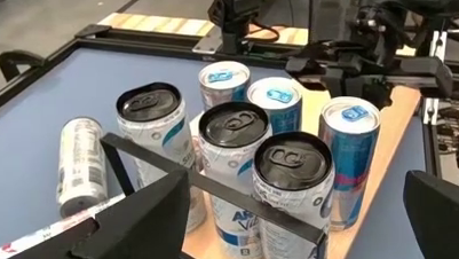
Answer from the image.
Q: Question for the scene: gripper goes 4in ahead in its facing direction — is the silver can at (x=232, y=124) still beyond it? (Y/N)
A: Y.
Q: Must the end effector translate rightward to align with the silver can at (x=232, y=124)? (Y/N)
A: N.
Q: How much more forward travel do the fingers need to be level with the blue-and-silver can at (x=226, y=75)? Reply in plain English.
A: 11.3in ahead.
Q: How far across, left or right, is the blue-and-silver can at (x=226, y=75) from the jaws? Reply in plain English.
A: Best guess: 2.0in left.
